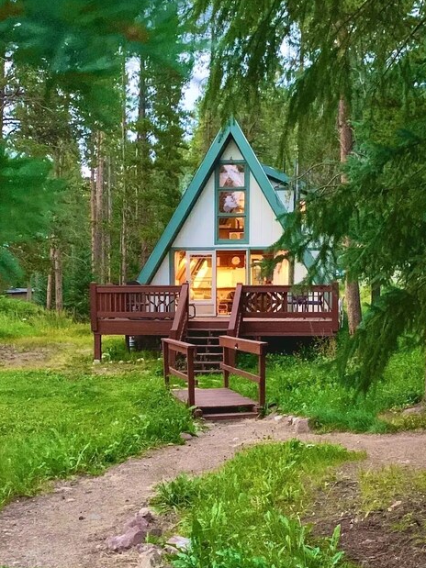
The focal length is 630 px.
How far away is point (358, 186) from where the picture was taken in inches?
176

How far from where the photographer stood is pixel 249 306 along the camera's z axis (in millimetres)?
14999

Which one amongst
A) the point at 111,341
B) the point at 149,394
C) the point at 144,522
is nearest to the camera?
the point at 144,522

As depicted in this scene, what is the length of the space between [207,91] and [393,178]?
148cm

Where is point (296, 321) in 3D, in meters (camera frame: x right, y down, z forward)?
(1.94, 0.88, 14.62)

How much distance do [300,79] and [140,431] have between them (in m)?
4.84

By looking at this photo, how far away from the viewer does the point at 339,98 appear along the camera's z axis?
4476 mm

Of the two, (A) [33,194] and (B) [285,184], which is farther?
(B) [285,184]

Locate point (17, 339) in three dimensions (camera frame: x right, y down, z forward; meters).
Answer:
(-6.01, 1.69, 19.53)

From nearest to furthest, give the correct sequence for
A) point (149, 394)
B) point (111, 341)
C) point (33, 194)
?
point (33, 194), point (149, 394), point (111, 341)

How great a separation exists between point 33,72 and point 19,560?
4.07 m

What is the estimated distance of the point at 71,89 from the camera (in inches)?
40.9

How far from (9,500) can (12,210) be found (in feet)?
16.8

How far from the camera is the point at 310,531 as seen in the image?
439cm

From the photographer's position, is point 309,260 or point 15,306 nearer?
point 309,260

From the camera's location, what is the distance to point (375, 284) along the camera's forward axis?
23.5 ft

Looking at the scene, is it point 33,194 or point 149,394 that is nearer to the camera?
point 33,194

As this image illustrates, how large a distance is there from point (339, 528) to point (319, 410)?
4.42 meters

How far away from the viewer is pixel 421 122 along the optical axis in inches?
177

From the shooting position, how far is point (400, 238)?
4259 millimetres

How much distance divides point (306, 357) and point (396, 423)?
6459mm

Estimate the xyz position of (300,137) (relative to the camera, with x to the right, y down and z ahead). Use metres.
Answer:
(0.65, -1.08, 4.57)

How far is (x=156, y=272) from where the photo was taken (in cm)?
1770
